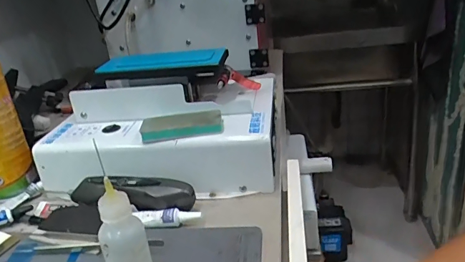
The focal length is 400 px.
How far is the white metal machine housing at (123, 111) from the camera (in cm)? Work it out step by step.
Endpoints: (31, 149), (275, 149)
True span ≈ 30.8 cm
Span in pixels = 275 − 31 = 244 px
Distance = focal length × true span / span in pixels = 400 × 30.8 / 244 = 50.5 cm
